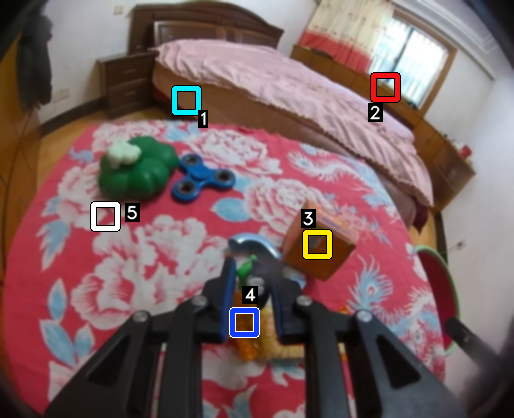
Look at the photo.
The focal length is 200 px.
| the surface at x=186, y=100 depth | 40.8 inches |
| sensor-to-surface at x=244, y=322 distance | 4.9 inches |
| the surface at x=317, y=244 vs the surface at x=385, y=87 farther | the surface at x=385, y=87 |
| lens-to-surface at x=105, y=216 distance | 6.0 inches |
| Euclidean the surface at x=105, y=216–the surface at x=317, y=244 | 7.6 inches |
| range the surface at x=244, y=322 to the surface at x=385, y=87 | 132.4 inches |
